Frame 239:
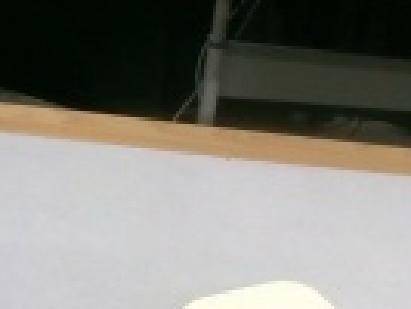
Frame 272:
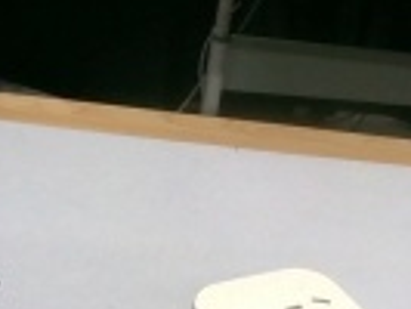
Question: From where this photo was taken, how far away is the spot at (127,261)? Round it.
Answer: 0.3m

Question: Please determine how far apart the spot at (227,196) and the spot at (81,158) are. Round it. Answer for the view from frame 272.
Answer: 0.1m

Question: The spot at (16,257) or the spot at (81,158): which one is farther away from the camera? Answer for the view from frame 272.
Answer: The spot at (81,158)

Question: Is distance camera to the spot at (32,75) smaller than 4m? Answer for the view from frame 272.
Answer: Yes

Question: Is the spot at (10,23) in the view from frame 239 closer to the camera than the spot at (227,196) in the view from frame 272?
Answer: No

